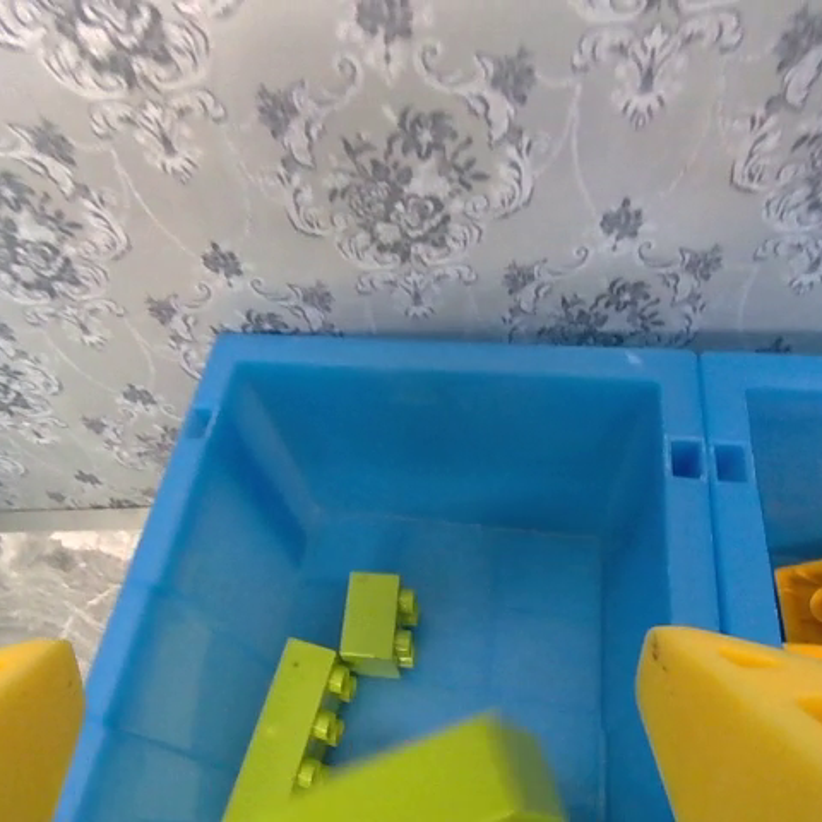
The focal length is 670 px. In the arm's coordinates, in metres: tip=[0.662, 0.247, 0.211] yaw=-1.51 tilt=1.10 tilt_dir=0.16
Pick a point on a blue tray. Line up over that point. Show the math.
Blue tray: pixel (427, 357)
Where the gripper would land: (452, 813)
Gap right in the picture ≈ 0.012 m (measured parallel to the ground, though from here the point appears left of the landing spot)
Gap up in the picture ≈ 0.111 m
Picture right, in the arm's axes = (cos(yaw), sin(yaw)) = (cos(-1.51), sin(-1.51)) = (0.061, -0.998)
Picture up, in the arm's axes = (-sin(yaw), cos(yaw)) = (0.998, 0.061)
Move = gap right × picture right + gap up × picture up = 0.012 × (0.061, -0.998) + 0.111 × (0.998, 0.061) = (0.112, -0.005) m
Goal = tip + move = (0.662, 0.247) + (0.112, -0.005) = (0.774, 0.242) m
Distance to move = √(0.112² + (-0.005)²) = 0.112 m
Lined up to begin with (within 0.02 m)? 0.112 ≥ 0.02, so no
